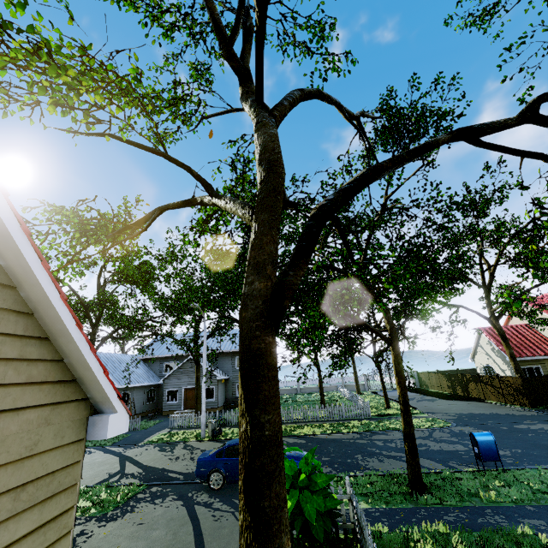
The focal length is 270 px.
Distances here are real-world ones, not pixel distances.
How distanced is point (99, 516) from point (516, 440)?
17.8m

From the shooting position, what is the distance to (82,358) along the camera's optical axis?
139 inches

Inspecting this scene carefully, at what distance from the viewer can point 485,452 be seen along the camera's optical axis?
387 inches

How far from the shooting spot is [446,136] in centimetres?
364

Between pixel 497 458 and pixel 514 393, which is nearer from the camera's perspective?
pixel 497 458

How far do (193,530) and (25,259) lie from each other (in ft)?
27.5

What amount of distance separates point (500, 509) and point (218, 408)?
25.8 metres

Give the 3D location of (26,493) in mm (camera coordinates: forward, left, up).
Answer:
(2912, 2635, -2334)

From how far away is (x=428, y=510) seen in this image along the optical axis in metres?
7.57

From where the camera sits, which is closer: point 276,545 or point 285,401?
point 276,545

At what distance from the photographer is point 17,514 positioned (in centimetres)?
281

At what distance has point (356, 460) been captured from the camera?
12195 mm

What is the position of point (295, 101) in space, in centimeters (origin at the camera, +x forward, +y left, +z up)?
(482, -38, 303)

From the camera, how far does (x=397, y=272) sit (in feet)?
20.4

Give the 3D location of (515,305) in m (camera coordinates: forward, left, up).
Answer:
(4.63, -4.07, -0.53)

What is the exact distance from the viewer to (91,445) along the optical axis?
1853 cm

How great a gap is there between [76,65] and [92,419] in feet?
22.7

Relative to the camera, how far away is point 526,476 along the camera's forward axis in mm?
9180

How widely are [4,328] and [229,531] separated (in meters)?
7.75

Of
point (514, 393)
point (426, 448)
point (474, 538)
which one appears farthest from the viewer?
point (514, 393)

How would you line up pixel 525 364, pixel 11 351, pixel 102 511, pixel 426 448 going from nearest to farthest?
pixel 11 351 → pixel 102 511 → pixel 426 448 → pixel 525 364

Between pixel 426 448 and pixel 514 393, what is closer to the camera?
pixel 426 448

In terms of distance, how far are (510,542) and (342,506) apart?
3.64 metres
